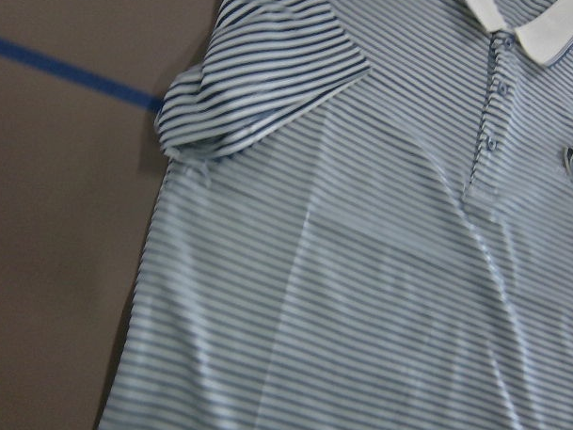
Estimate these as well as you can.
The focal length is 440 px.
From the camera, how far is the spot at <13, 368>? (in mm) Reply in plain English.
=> Estimated at 213 millimetres.
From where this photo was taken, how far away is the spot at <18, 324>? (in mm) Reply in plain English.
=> 217 millimetres.
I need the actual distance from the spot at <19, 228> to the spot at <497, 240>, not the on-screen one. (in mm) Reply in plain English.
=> It comes to 317 millimetres.
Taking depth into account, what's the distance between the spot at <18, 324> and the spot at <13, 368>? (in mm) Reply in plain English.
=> I get 21 millimetres.
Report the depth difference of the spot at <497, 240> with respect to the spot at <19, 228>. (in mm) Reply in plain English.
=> 111 millimetres more distance.
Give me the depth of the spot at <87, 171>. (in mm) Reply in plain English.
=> I'd say 239 millimetres.
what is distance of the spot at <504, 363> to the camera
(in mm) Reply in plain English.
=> The depth is 320 millimetres.
